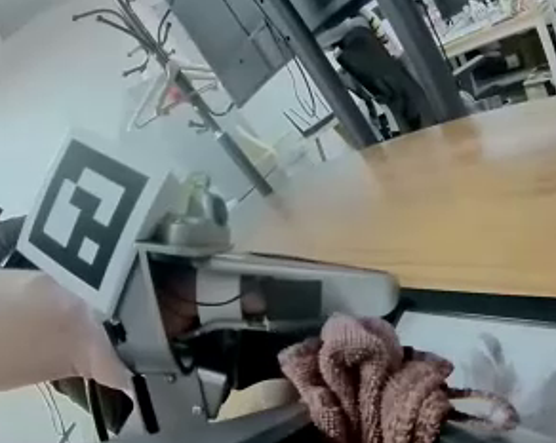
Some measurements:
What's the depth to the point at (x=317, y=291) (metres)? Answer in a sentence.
The camera sees the point at (x=317, y=291) at a depth of 0.133 m.

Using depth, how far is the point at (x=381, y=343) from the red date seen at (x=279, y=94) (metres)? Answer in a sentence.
This photo doesn't show any red date.

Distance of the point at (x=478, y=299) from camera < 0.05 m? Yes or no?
no

